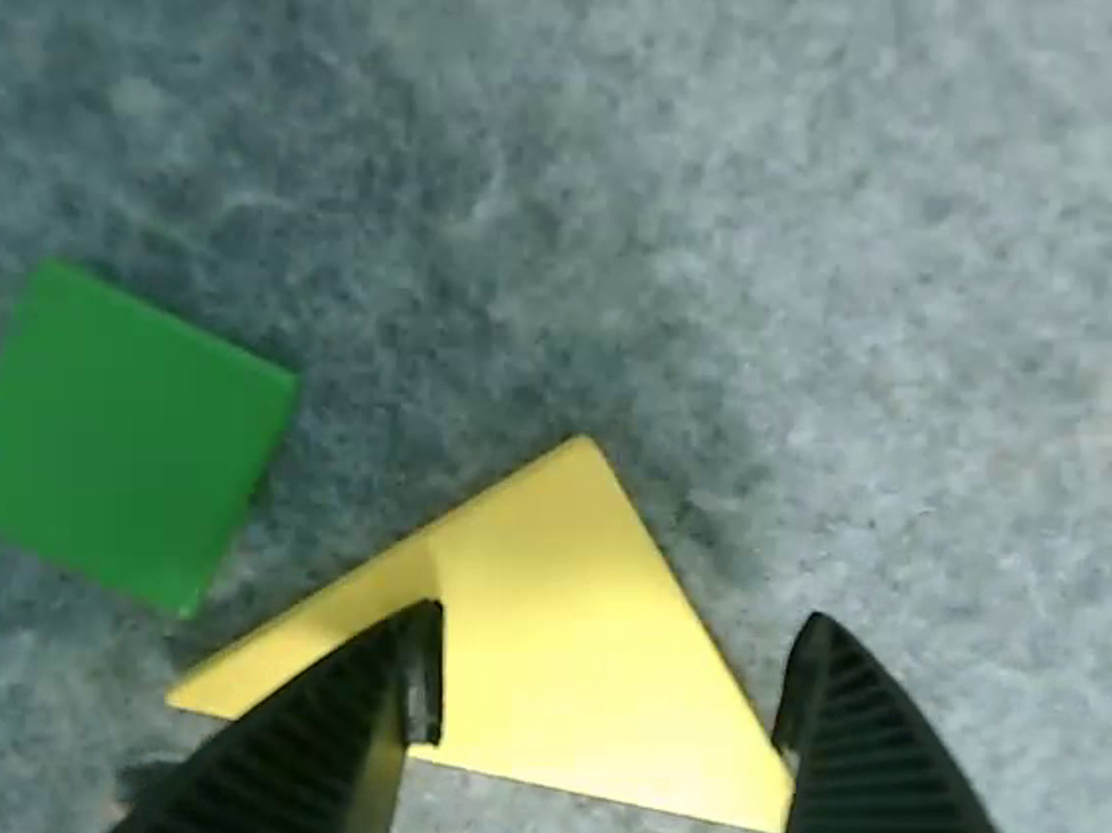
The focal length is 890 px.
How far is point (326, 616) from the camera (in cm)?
12.2
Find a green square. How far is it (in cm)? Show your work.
Pixel: (117, 462)
Edge pixels: (56, 563), (175, 316)
Apparent size = √((175 − 56)² + (563 − 316)²) = 274 px
Physical size ≈ 3.6 cm
Depth = focal length × physical size ÷ apparent size = 890 × 3.6 ÷ 274 = 11.7 cm
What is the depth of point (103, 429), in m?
0.114
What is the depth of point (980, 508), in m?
0.135
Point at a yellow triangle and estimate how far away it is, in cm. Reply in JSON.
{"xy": [520, 640], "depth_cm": 12.3}
